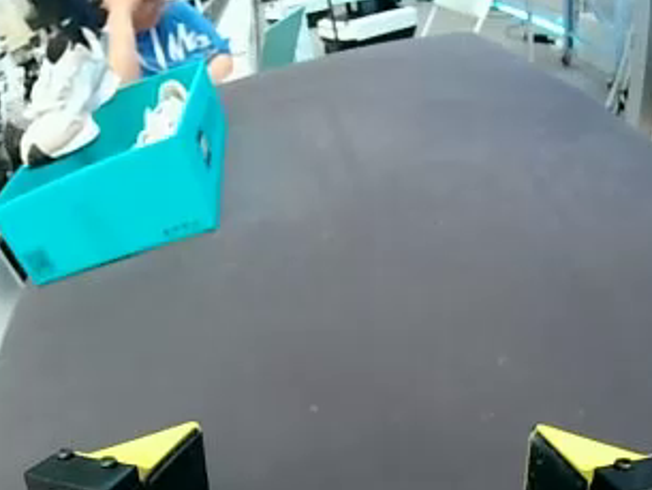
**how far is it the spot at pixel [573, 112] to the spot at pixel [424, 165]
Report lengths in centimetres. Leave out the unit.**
29.6

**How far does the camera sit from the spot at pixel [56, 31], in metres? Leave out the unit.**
0.552

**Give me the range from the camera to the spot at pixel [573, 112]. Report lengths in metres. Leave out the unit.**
0.635

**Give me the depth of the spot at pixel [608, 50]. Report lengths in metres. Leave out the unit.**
2.370

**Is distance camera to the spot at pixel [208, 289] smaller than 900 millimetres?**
yes

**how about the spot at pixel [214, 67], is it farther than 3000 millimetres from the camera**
no

